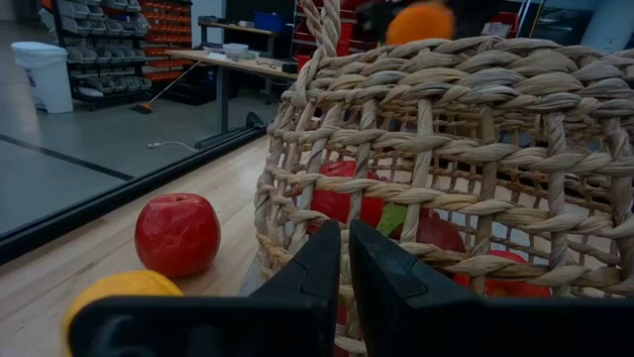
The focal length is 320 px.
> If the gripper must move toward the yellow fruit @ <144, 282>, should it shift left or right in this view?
Left
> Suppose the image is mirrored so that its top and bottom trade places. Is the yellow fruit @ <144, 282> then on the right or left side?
Left
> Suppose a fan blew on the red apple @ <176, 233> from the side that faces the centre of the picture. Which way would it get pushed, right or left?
Left
